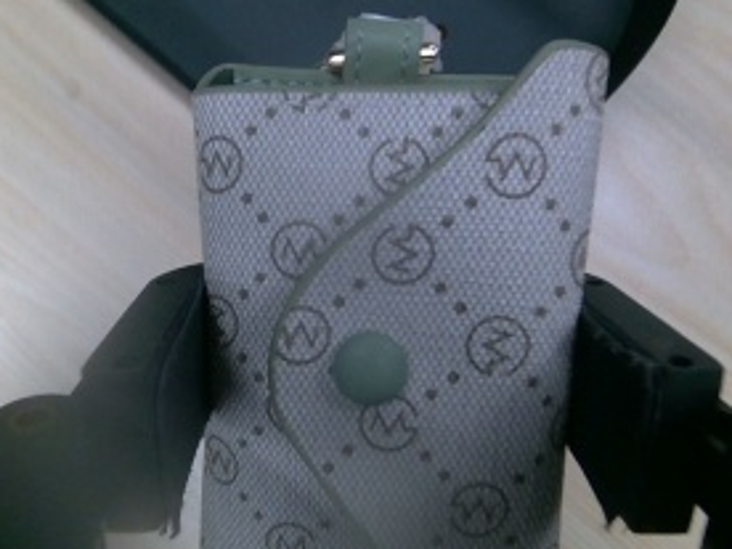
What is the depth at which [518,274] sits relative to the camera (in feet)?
0.254

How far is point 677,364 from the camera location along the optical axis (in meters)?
0.073

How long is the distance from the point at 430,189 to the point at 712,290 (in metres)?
0.172

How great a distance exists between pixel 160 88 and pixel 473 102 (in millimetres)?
154

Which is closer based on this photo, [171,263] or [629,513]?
[629,513]

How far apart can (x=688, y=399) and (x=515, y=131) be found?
1.49 inches

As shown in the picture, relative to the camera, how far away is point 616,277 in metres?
0.206

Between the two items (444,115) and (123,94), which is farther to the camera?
(123,94)

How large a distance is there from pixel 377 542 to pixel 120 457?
0.040 meters

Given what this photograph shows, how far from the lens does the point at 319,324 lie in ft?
0.259

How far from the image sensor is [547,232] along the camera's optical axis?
0.077 metres

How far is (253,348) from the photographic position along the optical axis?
8.2 cm

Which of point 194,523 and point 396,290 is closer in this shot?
point 396,290

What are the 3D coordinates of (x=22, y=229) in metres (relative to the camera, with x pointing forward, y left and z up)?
(0.204, 0.128, 0.017)

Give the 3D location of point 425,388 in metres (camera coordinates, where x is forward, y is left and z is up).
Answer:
(0.080, -0.008, -0.016)

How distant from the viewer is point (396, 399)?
0.265ft

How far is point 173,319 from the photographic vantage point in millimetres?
78
